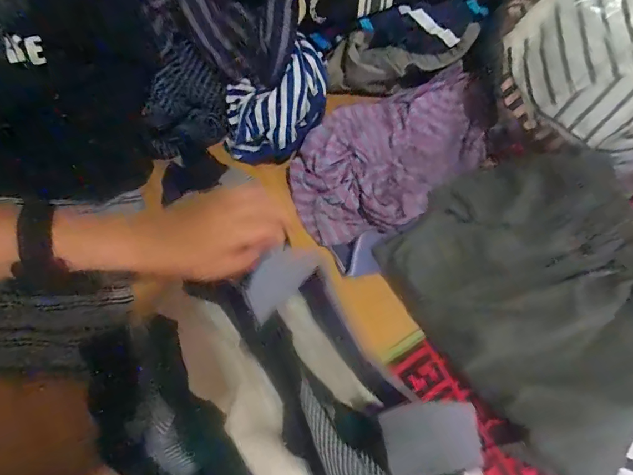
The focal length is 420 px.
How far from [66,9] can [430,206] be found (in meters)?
0.529

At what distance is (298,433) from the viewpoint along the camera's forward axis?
15.84 inches

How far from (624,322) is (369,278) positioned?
0.275 meters

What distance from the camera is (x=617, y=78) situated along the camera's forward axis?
0.411 meters

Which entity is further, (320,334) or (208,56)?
(208,56)

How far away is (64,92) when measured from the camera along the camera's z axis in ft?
1.909

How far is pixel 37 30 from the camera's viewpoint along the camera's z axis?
21.60 inches

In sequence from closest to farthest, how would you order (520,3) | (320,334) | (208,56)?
(320,334) → (520,3) → (208,56)

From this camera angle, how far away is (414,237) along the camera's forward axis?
0.506 metres

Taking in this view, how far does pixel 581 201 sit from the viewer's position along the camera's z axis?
47.5 cm

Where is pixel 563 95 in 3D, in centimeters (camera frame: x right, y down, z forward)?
(26.1, -15.0, 44.3)

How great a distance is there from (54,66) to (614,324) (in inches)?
29.62

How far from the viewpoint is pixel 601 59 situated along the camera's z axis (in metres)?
0.419

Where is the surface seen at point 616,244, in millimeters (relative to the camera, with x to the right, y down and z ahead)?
(336, 8, 468)

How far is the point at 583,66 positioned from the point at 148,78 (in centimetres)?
51.8

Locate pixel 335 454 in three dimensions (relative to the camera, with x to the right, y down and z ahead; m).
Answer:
(0.017, 0.196, 0.381)

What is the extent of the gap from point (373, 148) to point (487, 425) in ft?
1.136

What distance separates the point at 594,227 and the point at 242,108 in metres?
0.437

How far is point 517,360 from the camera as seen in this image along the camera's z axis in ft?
1.498

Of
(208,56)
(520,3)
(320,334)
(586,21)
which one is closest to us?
(320,334)

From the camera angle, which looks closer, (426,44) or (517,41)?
(517,41)

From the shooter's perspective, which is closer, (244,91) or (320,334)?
(320,334)

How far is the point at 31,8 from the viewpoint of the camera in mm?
540
